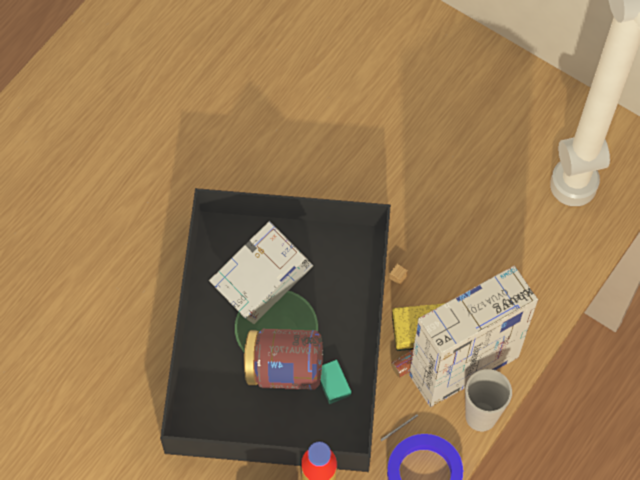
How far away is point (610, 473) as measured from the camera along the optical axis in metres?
3.086

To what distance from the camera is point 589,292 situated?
240.5 cm

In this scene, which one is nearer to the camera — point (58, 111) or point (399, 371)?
point (399, 371)

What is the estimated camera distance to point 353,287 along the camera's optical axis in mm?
2403

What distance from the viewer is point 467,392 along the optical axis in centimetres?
221.8

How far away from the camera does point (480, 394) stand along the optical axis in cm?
229.8

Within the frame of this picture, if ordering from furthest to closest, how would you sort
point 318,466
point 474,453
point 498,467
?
1. point 498,467
2. point 474,453
3. point 318,466

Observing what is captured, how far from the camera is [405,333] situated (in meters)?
2.341

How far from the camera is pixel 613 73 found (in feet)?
6.973

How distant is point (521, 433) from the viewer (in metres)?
3.121

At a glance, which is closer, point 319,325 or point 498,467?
point 319,325

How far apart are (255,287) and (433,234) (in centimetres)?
32.2

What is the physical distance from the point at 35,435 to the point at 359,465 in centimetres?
47.9

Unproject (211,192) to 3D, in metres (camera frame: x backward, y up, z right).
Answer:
(-2.393, 0.072, -0.166)

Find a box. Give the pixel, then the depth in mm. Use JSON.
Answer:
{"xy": [261, 273], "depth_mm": 2292}

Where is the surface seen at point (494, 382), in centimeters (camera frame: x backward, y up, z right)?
(-225.6, -20.5, 25.1)

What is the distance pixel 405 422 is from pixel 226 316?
31.6 centimetres

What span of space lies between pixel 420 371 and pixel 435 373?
7.3cm

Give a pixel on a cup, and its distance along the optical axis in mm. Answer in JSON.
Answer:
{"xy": [486, 398], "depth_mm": 2308}
